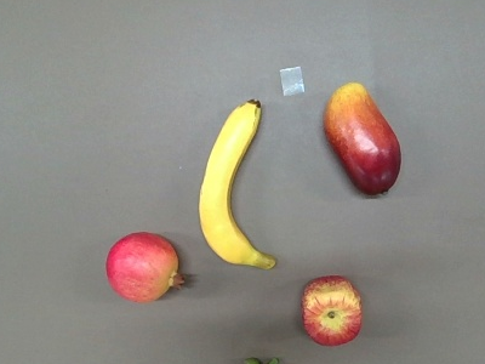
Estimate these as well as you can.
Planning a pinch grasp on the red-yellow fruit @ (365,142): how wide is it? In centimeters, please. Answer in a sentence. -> The width of the red-yellow fruit @ (365,142) is 6.1 centimeters.
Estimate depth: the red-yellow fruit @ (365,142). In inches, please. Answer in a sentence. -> Looking through the camera, the red-yellow fruit @ (365,142) is about 18.8 inches away.
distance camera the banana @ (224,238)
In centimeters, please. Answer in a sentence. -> In this image, the depth of the banana @ (224,238) is roughly 51.9 centimeters.
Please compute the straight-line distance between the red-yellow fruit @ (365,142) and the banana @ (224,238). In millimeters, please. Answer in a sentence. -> Going straight from the red-yellow fruit @ (365,142) to the banana @ (224,238) covers 181 millimeters.
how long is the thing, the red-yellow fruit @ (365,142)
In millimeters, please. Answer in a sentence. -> In the real world, the longest dimension of the red-yellow fruit @ (365,142) is about 116 millimeters.
